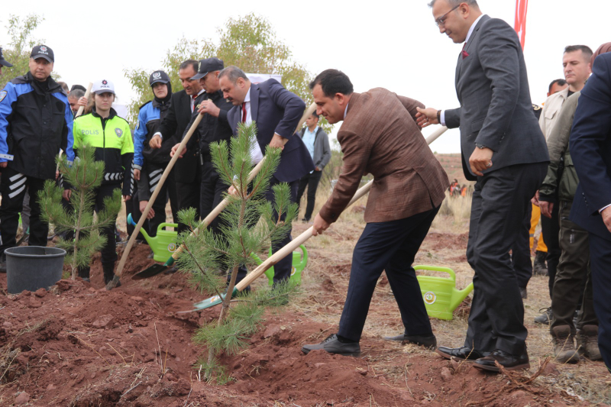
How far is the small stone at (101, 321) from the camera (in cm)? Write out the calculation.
Edge pixels: (92, 323), (113, 319)
Real span ≈ 14.7 cm
Span in pixels = √((113 - 92)² + (323 - 319)²) = 21 px
Focal length ≈ 520 px
Depth = focal length × real span / span in pixels = 520 × 14.7 / 21 = 364.0 cm
